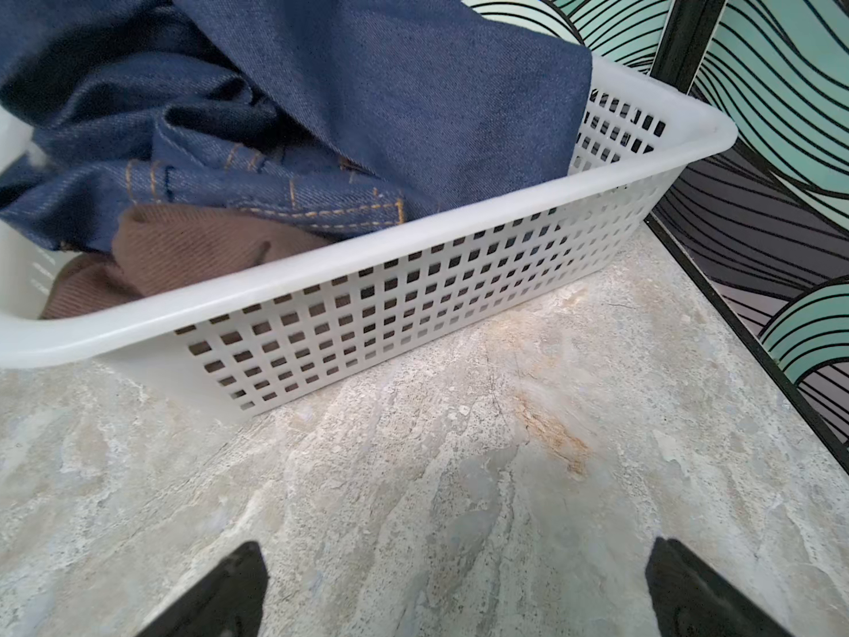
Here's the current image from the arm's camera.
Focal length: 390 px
In the photo, the white basket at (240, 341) is found to the left of the gripper.
To be aimed dead at the white basket, I should move in my camera view up.
Along the tool axis, the white basket sits beyond the tool tip by 3 in.
